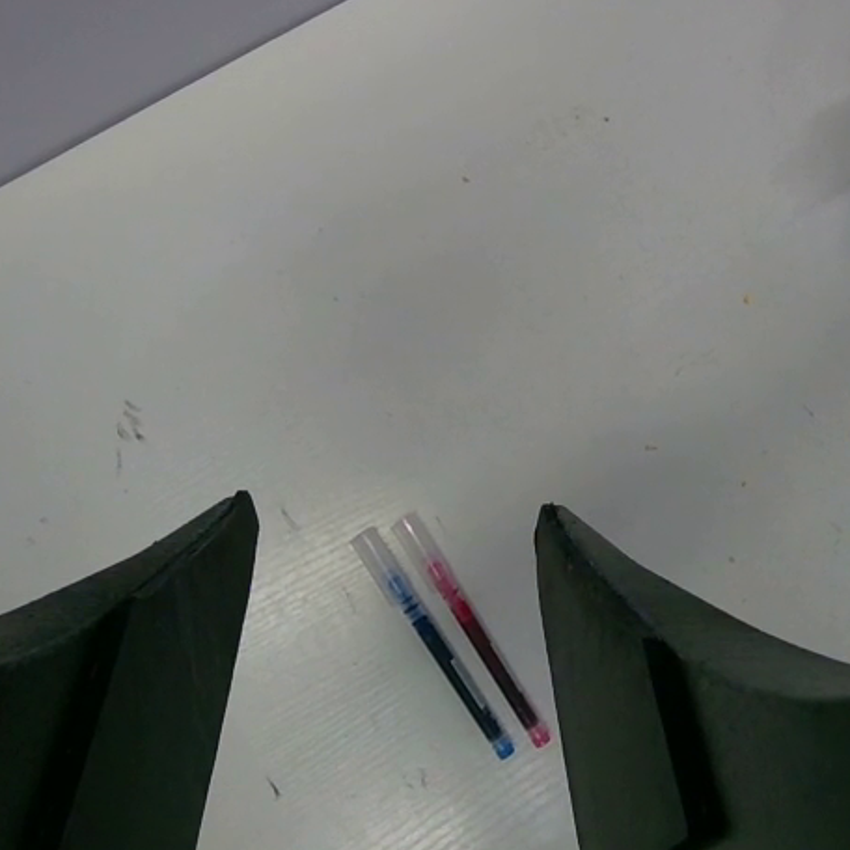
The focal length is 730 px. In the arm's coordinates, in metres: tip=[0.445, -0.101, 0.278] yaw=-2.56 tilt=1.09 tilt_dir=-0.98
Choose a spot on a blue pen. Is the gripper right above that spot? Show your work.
Blue pen: pixel (371, 547)
Going straight down, the gripper lands at: (419, 562)
Offset right in the picture ≈ -0.027 m
Offset up in the picture ≈ 0.008 m
Picture right, in the arm's axes = (cos(yaw), sin(yaw)) = (cos(-2.56), sin(-2.56)) = (-0.836, -0.549)
Picture up, in the arm's axes = (-sin(yaw), cos(yaw)) = (0.549, -0.836)
Move = offset right × picture right + offset up × picture up = -0.027 × (-0.836, -0.549) + 0.008 × (0.549, -0.836) = (0.027, 0.008) m
Target = tip + move = (0.445, -0.101) + (0.027, 0.008) = (0.472, -0.093) m
Length of the move = √(0.027² + 0.008²) = 0.028 m
Lined up (within 0.02 m)? 0.028 ≥ 0.02, so no
